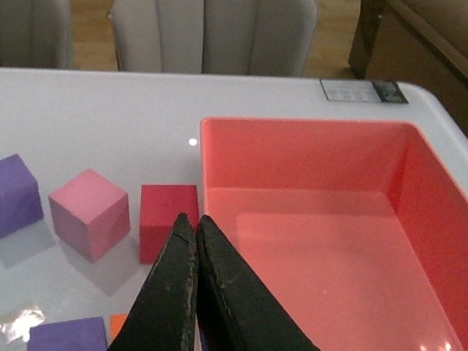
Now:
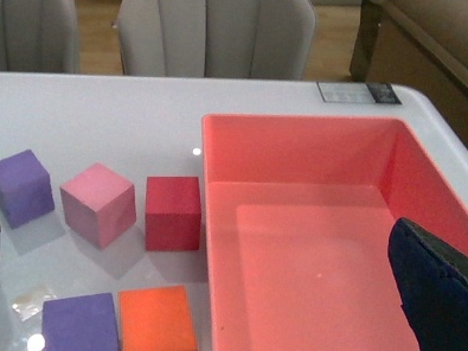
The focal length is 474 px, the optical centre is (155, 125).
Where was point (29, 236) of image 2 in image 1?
[15, 247]
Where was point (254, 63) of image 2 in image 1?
[253, 56]
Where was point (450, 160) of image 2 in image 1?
[460, 164]
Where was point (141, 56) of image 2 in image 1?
[137, 49]
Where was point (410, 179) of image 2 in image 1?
[421, 188]
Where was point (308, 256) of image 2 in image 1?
[313, 270]
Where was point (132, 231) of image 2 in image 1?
[125, 242]
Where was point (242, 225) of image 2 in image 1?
[242, 236]
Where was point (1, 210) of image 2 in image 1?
out of view
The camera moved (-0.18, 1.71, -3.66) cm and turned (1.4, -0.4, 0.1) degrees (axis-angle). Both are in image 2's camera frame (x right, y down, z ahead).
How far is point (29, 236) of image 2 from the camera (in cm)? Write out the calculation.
Same point in image 1: (15, 247)
Lens distortion: small
Corrected for the turn = (15, 247) rotated by (-1.4, 0.4, -0.1) degrees = (18, 259)
Disparity in y = 259 − 236 = 23 px
Pixels from centre = 259 − 125 = 134 px
Depth = (focal length × move down − pixels from centre × move ahead) / disparity = (474 × 1.71 − 134 × (-3.66)) / 23 = (810.54 − (-490.44)) / 23 = 1300.98 / 23 = 56.6 cm
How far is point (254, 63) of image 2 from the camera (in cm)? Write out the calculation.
Same point in image 1: (253, 56)
Lens distortion: small
Corrected for the turn = (253, 56) rotated by (-1.4, 0.4, -0.1) degrees = (256, 68)
Disparity in y = 68 − 63 = 5 px, too small to triangulate
Depth by eye ≈ 120.7 cm
